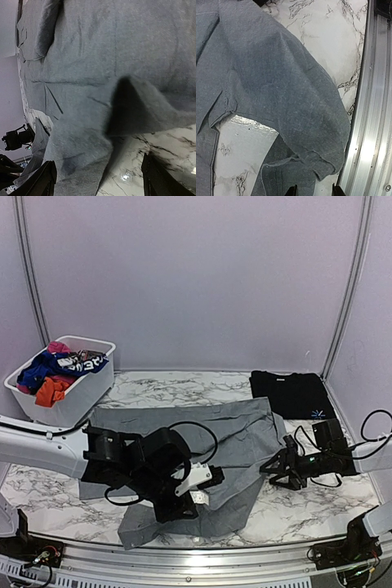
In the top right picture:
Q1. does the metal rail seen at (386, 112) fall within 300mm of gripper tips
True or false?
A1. True

